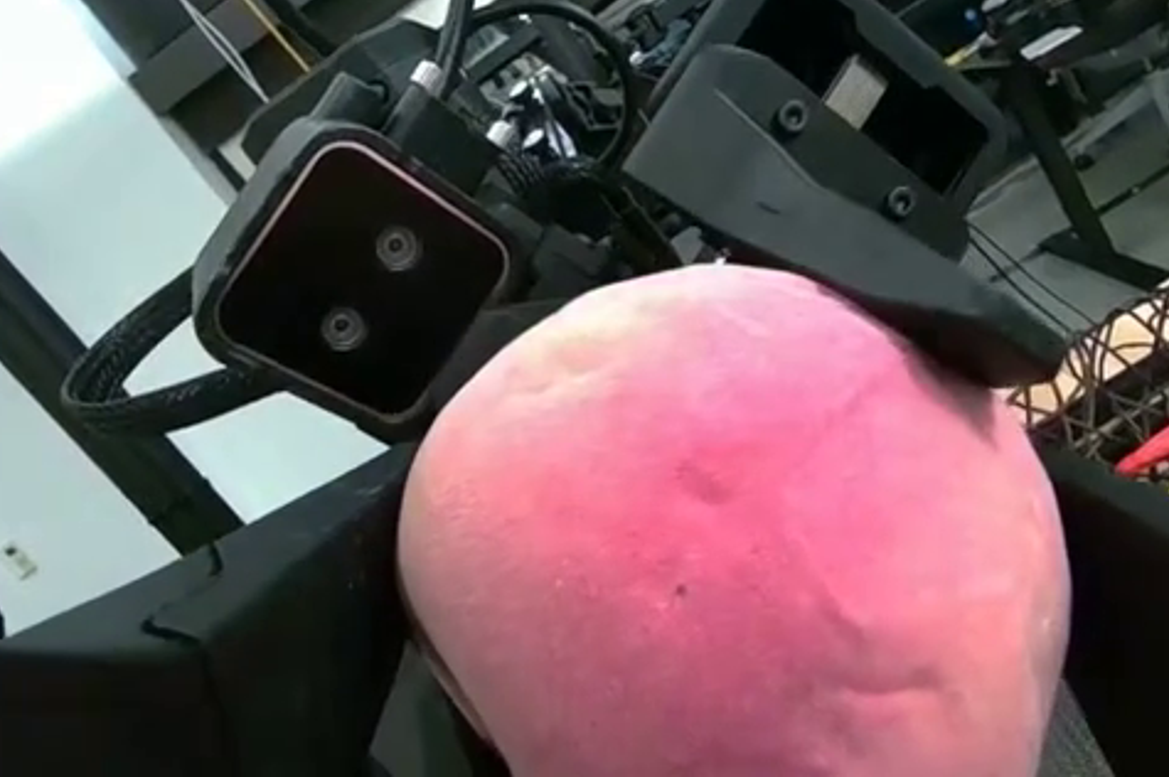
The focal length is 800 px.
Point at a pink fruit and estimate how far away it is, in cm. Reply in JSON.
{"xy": [734, 547], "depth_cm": 7.1}
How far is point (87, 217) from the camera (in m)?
2.992
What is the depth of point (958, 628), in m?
0.071
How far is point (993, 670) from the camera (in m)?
0.071
